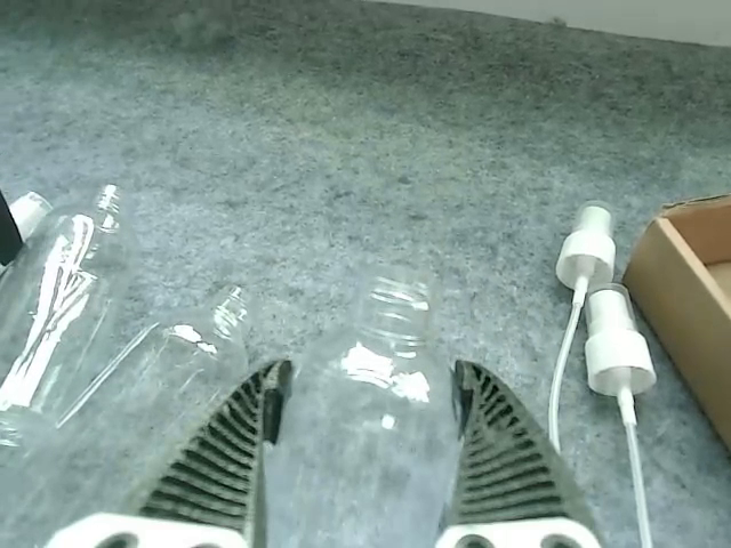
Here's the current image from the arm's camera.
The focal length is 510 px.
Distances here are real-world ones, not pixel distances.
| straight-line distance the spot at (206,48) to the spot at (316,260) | 8.2in |
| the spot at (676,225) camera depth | 8.2in |
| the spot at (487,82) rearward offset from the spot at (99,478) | 5.8in |
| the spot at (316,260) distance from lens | 9.5in |
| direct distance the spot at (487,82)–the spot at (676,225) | 6.6in |
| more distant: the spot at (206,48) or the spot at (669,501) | The spot at (206,48) |
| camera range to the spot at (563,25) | 14.6in |
